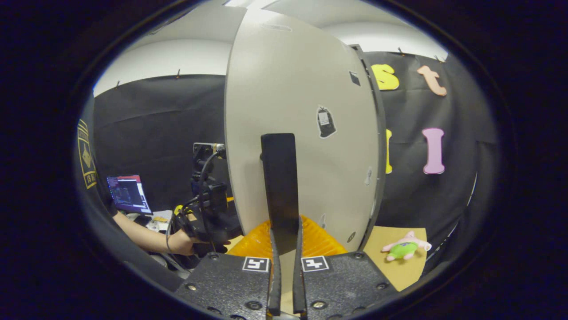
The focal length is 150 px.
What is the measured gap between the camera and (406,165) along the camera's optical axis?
600 millimetres

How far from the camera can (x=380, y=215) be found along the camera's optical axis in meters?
0.75

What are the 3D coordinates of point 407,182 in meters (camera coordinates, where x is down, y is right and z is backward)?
(0.127, 0.715, -0.607)

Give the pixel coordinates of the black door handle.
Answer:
(279, 186)

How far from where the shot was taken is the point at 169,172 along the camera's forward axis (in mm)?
823

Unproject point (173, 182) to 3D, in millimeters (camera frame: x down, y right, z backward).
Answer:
(167, -859, -848)

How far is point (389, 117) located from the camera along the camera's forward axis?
24.40 inches

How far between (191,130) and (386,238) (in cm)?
145.9

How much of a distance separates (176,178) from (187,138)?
0.36m

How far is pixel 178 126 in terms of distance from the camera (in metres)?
0.80

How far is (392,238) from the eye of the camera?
0.50m

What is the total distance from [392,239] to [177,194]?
1.48 meters

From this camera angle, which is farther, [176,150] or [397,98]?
[176,150]

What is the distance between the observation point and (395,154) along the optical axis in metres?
0.64

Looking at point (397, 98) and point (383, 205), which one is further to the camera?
point (383, 205)

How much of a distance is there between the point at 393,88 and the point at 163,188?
1754mm

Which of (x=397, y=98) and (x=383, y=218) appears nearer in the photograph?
(x=397, y=98)

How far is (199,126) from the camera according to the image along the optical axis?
0.88m
